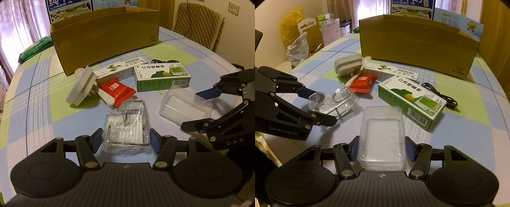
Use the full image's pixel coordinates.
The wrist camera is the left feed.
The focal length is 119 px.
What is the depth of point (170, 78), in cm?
21.7
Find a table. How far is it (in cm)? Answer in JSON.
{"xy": [40, 95], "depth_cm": 24.7}
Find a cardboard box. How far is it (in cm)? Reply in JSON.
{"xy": [105, 36], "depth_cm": 27.4}
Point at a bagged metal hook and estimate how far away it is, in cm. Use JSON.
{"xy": [127, 125], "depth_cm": 15.0}
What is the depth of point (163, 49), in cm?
36.6
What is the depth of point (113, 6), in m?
0.482
